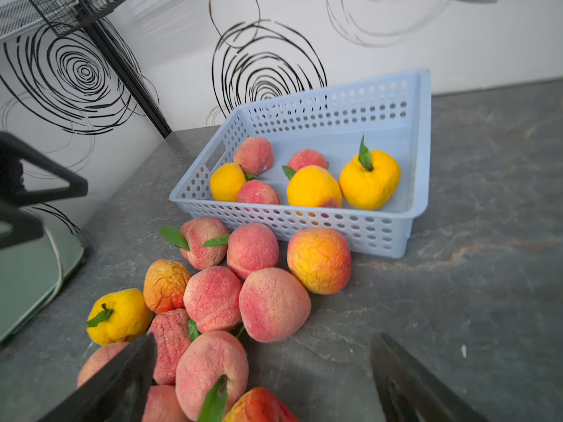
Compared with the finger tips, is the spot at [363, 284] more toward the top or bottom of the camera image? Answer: top
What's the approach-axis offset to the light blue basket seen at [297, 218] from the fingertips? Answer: 18.1 centimetres
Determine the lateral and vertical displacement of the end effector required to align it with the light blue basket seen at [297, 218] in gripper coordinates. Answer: 3.8 centimetres to the right; 4.5 centimetres down
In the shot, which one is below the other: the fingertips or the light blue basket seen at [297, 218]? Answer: the fingertips
